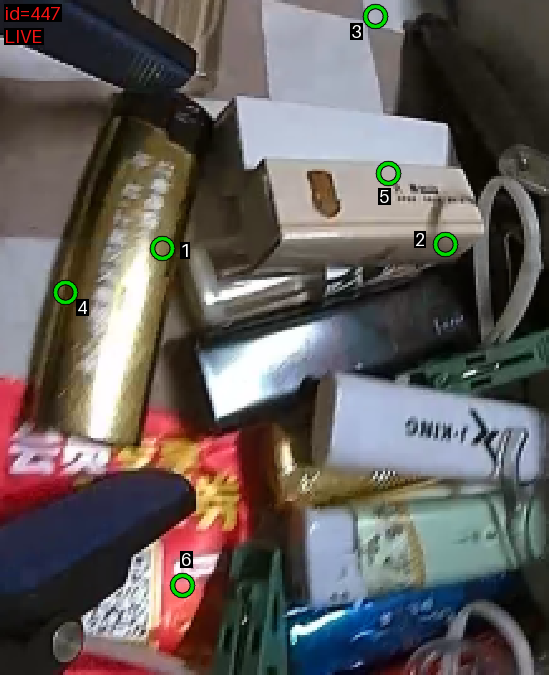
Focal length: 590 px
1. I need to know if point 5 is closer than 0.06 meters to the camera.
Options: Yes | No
No
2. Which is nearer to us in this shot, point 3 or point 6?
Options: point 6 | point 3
point 6
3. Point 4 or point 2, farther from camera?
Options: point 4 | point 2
point 2
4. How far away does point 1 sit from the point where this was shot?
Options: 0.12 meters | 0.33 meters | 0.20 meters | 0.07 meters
0.12 meters
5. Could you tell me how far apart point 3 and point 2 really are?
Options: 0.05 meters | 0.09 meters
0.09 meters
